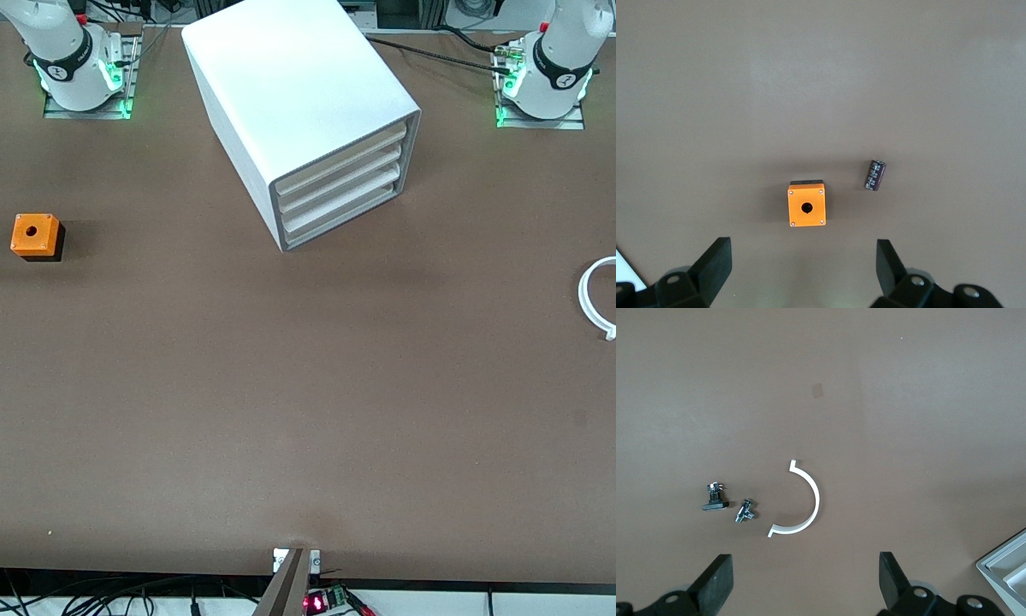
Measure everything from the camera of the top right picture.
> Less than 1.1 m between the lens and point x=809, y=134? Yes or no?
Yes
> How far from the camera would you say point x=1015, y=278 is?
About 0.611 m
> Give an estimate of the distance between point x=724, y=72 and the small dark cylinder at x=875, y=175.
About 0.374 m
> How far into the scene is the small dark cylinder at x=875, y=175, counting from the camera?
About 0.523 m
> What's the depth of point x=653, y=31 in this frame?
About 0.477 m
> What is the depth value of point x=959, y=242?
About 0.587 m
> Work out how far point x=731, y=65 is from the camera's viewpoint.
About 0.494 m
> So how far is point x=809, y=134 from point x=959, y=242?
About 0.438 m
